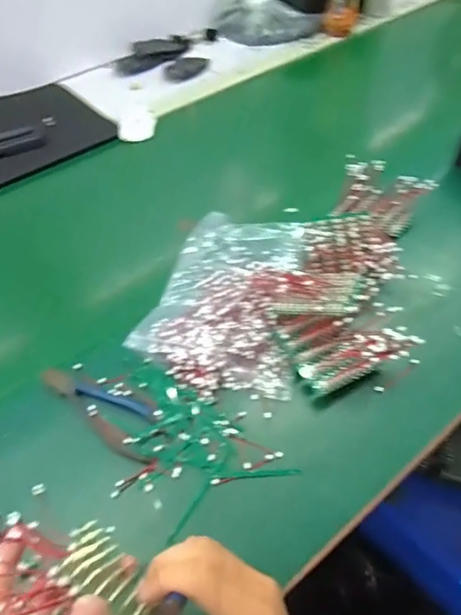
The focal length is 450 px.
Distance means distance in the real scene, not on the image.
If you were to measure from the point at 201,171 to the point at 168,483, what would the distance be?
26.05 inches

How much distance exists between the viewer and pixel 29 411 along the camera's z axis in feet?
1.477

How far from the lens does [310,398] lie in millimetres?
453

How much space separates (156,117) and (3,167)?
0.936ft

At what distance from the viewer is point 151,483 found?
40.2cm

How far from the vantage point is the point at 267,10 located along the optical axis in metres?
1.070

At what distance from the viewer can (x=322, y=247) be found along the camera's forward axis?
0.545m

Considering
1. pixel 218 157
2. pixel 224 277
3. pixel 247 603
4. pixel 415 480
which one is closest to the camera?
pixel 247 603

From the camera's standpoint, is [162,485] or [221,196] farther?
[221,196]

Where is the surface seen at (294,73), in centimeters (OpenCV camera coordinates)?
(13.8, -50.8, 98.4)

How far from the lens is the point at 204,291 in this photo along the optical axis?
533 mm

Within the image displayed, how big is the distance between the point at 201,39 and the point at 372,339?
93.0 cm

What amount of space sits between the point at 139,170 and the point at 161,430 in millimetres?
559

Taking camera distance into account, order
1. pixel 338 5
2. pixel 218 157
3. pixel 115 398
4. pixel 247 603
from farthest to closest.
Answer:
1. pixel 338 5
2. pixel 218 157
3. pixel 115 398
4. pixel 247 603

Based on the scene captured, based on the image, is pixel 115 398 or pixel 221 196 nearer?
pixel 115 398

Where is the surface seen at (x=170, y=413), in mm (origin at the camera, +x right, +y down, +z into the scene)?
(-58, 103, 438)

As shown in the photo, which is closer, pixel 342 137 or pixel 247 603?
pixel 247 603

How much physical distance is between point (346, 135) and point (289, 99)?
183 millimetres

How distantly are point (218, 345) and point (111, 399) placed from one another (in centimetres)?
12.0

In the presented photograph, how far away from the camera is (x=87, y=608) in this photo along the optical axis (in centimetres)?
22.5

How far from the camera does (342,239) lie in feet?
1.791

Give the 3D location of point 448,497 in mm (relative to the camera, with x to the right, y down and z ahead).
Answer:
(349, 303, 725)

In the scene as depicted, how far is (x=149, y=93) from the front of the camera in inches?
36.38
